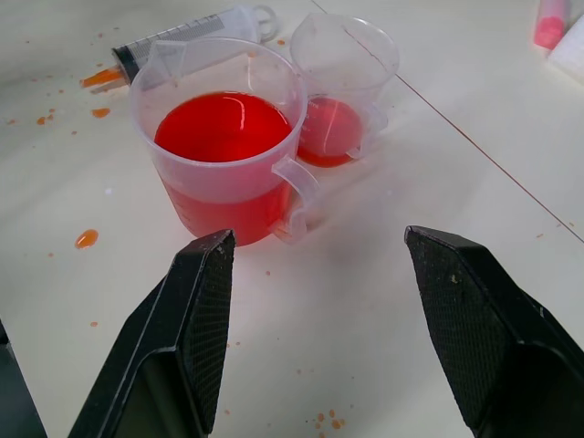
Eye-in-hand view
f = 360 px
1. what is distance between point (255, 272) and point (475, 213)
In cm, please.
About 18.6cm apart.
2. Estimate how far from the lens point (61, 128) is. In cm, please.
Depth: 30.2cm.
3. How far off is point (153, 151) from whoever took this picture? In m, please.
Estimated at 0.183m.
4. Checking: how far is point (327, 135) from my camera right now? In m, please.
Point (327, 135) sits about 0.279m away.
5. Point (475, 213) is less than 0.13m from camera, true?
no
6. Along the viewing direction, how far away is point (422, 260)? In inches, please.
About 3.7in from the camera.
